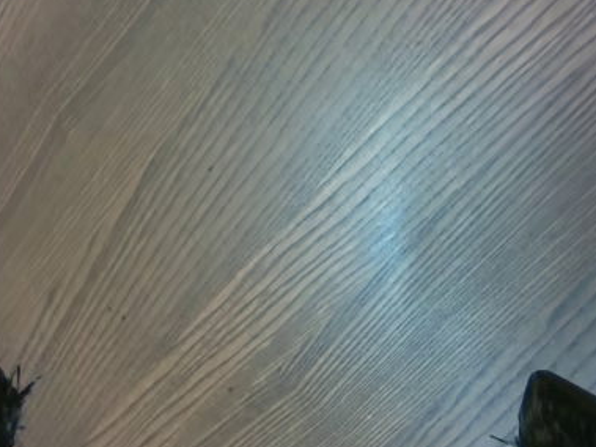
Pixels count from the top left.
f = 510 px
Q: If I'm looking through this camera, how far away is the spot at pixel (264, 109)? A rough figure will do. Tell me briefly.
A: The spot at pixel (264, 109) lies at roughly 15 inches from the camera.
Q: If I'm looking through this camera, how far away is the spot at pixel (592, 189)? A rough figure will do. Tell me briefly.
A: The spot at pixel (592, 189) lies at roughly 12 inches from the camera.
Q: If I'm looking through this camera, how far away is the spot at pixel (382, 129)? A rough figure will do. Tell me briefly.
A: The spot at pixel (382, 129) lies at roughly 14 inches from the camera.
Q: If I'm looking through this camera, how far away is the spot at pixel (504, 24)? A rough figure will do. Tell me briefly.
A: The spot at pixel (504, 24) lies at roughly 13 inches from the camera.
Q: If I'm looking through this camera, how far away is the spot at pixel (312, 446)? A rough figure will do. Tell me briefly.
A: The spot at pixel (312, 446) lies at roughly 15 inches from the camera.
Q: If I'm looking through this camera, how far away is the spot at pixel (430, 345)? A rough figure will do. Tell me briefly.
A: The spot at pixel (430, 345) lies at roughly 14 inches from the camera.
